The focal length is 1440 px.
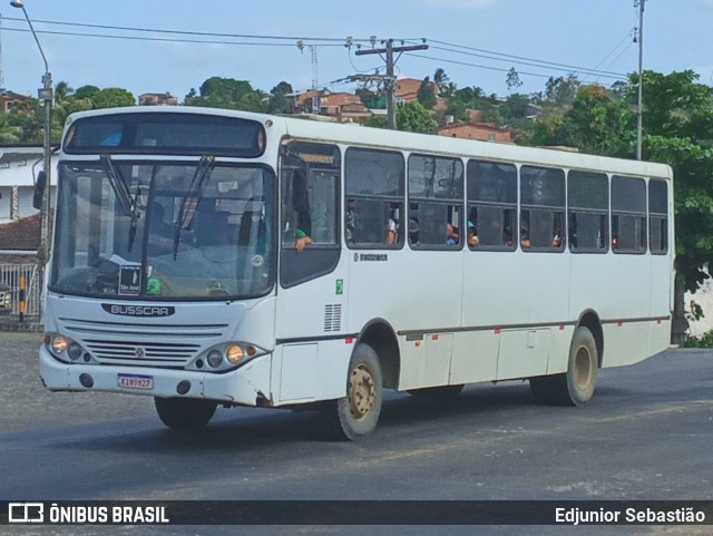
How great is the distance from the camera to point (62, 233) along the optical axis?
13.6m

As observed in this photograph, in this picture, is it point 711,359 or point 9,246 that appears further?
point 9,246

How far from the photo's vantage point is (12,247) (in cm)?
5416

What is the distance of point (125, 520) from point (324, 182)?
5.09 meters

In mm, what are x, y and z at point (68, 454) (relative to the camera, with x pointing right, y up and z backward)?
(-2644, -1708, -13211)

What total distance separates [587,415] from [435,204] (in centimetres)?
395

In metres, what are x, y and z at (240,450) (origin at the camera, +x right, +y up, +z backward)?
(-1.11, -1.74, -13.73)

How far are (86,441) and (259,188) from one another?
11.0 ft

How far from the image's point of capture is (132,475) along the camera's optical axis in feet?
38.7

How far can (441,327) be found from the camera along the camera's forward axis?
52.2ft

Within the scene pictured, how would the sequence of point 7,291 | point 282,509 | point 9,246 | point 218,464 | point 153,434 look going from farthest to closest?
1. point 9,246
2. point 7,291
3. point 153,434
4. point 218,464
5. point 282,509

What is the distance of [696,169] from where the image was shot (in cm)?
4228

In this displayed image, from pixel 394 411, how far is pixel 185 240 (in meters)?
5.89

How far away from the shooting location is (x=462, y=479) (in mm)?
12031

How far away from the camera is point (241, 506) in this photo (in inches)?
408

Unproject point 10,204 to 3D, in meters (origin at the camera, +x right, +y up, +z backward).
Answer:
(-16.08, 2.95, -66.88)

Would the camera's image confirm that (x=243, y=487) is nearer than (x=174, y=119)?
Yes

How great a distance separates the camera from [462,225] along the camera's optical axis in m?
16.4

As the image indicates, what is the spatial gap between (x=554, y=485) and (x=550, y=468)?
1014 mm

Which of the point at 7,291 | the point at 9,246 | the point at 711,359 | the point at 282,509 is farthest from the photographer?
the point at 9,246

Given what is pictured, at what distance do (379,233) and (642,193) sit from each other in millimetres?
7378

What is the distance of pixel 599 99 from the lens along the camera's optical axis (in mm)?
61500

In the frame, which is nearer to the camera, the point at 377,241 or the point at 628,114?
the point at 377,241
